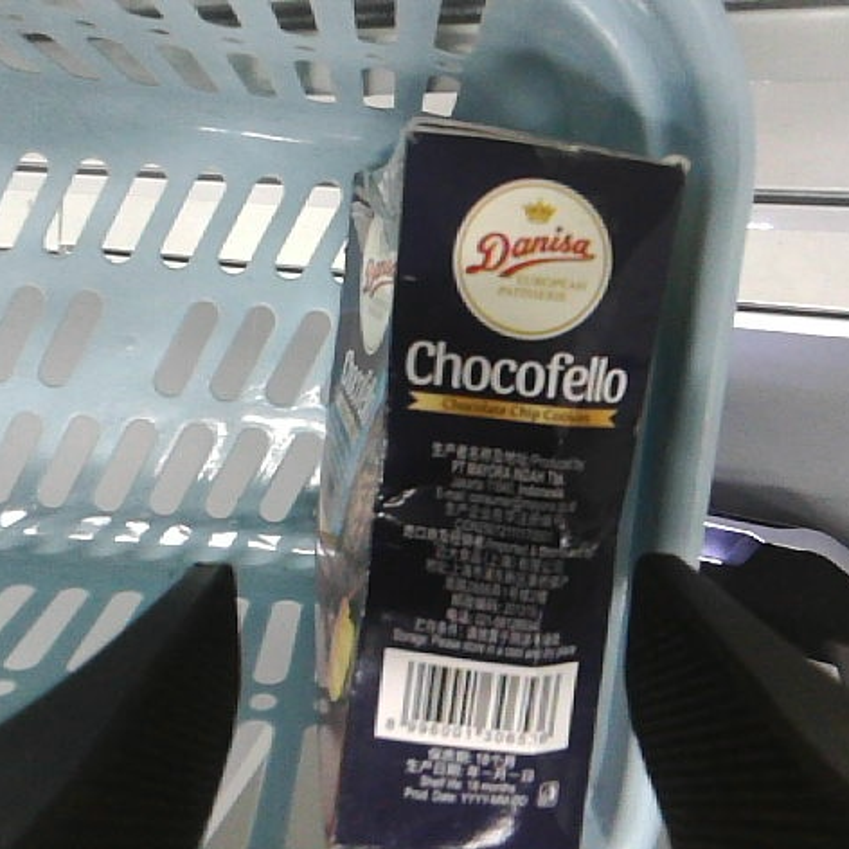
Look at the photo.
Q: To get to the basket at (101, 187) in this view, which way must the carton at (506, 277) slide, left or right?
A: Left
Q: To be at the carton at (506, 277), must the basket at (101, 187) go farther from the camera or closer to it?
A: Closer
